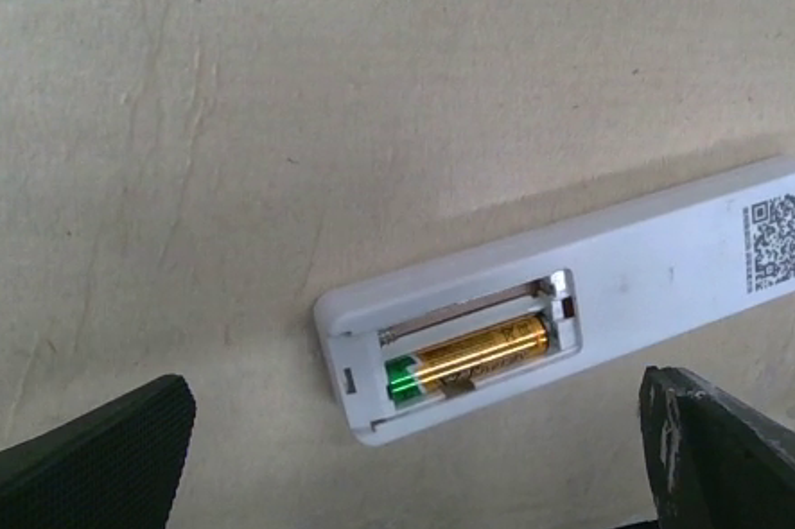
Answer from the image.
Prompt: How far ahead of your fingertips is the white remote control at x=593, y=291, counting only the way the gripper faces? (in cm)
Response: 4 centimeters

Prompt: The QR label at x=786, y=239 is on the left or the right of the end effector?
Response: right

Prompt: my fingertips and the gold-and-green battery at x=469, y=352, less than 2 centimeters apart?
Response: no

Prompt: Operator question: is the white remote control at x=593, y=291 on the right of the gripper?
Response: yes

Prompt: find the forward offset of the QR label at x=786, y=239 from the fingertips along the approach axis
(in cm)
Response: 6 centimeters

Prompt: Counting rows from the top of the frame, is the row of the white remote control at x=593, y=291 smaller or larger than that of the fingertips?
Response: smaller

